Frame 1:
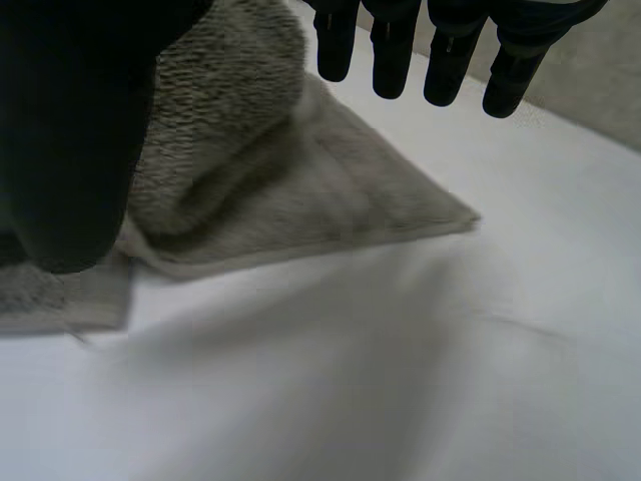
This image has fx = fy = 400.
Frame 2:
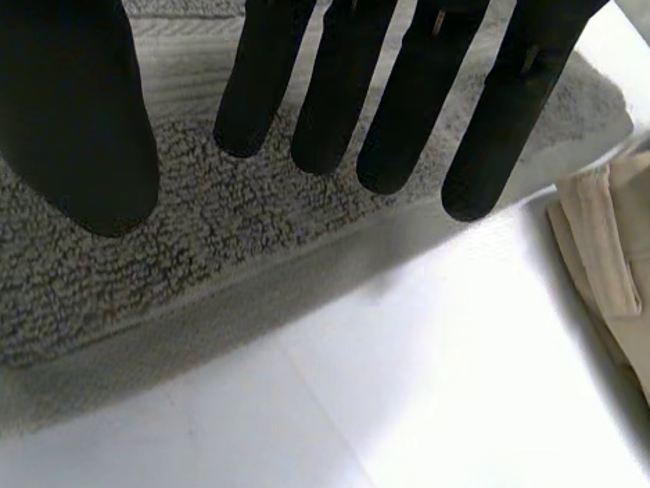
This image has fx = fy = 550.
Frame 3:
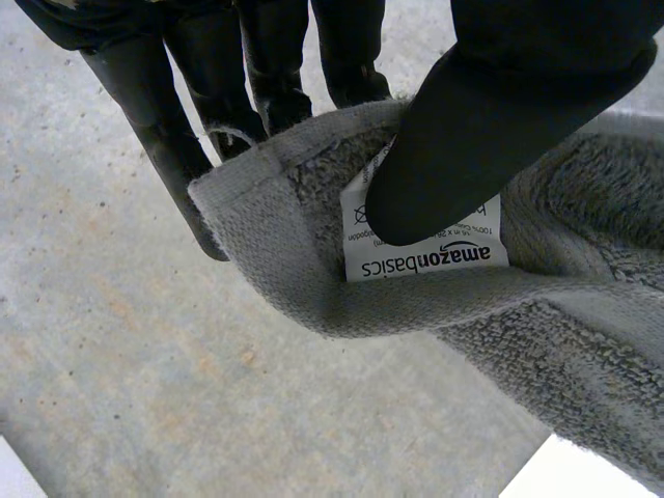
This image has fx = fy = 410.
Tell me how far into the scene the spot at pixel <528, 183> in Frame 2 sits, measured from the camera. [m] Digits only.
0.261
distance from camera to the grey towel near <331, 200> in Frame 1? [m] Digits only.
0.238
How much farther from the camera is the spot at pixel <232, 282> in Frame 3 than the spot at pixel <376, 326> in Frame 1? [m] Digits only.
0.464
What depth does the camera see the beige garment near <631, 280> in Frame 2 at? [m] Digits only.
0.207
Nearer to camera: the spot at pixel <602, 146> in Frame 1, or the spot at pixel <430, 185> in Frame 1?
spot at pixel <430, 185> in Frame 1
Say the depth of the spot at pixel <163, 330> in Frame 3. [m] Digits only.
0.611
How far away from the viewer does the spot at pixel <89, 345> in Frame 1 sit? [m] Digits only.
0.138
